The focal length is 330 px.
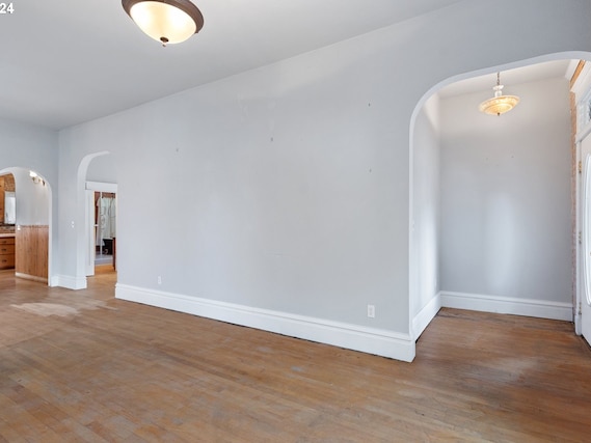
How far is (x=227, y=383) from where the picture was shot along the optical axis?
263 centimetres

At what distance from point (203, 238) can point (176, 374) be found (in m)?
1.99

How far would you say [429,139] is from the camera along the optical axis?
169 inches

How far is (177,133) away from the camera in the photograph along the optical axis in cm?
478

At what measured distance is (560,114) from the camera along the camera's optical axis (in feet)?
13.7

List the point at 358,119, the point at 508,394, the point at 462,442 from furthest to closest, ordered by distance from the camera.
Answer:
1. the point at 358,119
2. the point at 508,394
3. the point at 462,442

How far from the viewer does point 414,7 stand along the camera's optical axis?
2820 millimetres

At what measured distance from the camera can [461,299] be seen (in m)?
4.75

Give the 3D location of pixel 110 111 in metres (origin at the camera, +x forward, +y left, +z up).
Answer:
(5.50, 3.05, 1.82)

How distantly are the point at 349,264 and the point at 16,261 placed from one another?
8333 mm

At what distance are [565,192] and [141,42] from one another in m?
5.25

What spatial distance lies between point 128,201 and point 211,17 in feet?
11.4

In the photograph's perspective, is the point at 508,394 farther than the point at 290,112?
No

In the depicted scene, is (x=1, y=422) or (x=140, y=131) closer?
(x=1, y=422)

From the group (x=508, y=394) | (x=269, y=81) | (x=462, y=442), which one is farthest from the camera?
(x=269, y=81)

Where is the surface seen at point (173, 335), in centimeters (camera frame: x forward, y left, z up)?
(374, 137, -129)

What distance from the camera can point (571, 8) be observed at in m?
2.32

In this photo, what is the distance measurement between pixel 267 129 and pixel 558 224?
387 centimetres

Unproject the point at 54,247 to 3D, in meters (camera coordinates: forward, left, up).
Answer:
(6.68, 4.82, -0.52)

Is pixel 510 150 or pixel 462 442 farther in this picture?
pixel 510 150

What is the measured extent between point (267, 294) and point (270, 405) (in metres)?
1.63

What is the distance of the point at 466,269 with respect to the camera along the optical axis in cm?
473

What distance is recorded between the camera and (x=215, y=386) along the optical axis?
259cm
